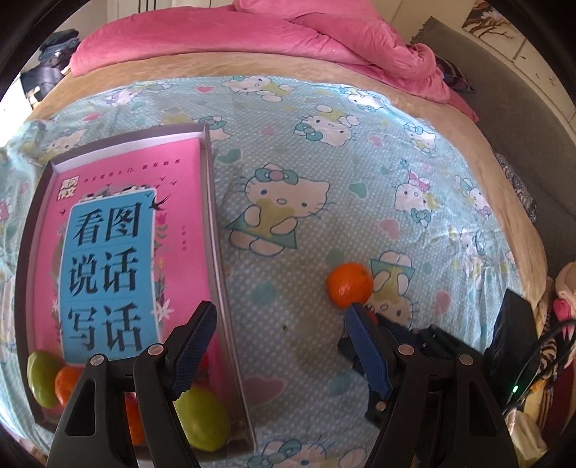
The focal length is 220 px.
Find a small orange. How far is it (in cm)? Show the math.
Position in the image: (349, 283)
Endpoints: (327, 290), (372, 278)
Apparent span = sqrt((372 - 327)^2 + (290 - 278)^2) = 47 px
Real span ≈ 4.1 cm
Distance = focal length * real span / apparent span = 220 * 4.1 / 47 = 19.2 cm
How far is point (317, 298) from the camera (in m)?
0.196
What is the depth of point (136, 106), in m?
0.239
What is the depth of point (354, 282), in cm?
17.8
